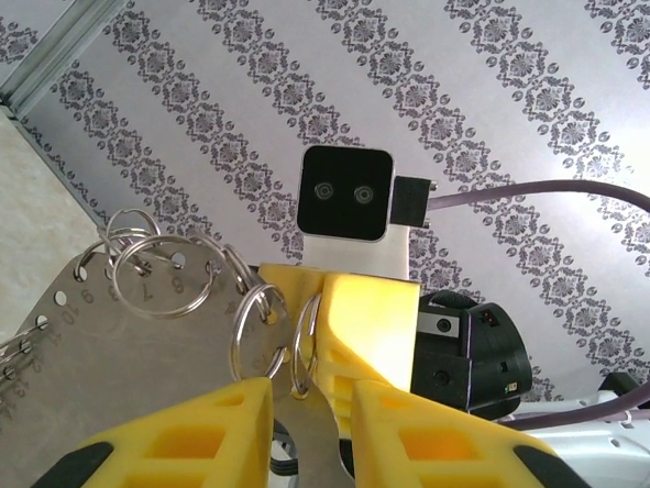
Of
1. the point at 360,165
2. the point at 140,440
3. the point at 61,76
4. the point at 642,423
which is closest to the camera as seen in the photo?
the point at 140,440

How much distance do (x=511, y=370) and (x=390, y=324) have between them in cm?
15.7

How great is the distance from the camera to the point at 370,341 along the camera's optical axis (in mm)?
109

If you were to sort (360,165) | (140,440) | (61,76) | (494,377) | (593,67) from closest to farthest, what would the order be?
(140,440) < (360,165) < (494,377) < (593,67) < (61,76)

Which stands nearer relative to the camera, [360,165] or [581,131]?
[360,165]

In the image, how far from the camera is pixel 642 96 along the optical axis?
59.6 centimetres

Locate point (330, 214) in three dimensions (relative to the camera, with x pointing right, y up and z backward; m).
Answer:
(0.002, 0.013, -0.195)

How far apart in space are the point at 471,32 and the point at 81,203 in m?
0.638

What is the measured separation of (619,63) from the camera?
592 mm

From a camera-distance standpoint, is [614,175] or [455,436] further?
[614,175]

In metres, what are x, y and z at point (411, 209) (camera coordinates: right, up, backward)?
(0.039, 0.016, -0.198)

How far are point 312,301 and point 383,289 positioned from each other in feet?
0.068

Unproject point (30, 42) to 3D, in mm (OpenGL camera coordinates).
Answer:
(-448, 307, -633)

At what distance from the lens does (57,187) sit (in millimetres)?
606

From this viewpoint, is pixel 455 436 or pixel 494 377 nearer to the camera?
pixel 455 436

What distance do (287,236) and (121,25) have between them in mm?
421

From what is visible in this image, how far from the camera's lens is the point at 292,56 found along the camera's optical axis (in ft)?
2.094

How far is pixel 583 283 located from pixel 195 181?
2.017ft

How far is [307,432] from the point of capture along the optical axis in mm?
134

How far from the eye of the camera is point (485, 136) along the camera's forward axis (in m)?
0.628

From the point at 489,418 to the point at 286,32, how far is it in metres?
0.580

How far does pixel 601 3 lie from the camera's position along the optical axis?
1.908 feet

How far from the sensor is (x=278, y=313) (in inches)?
4.51
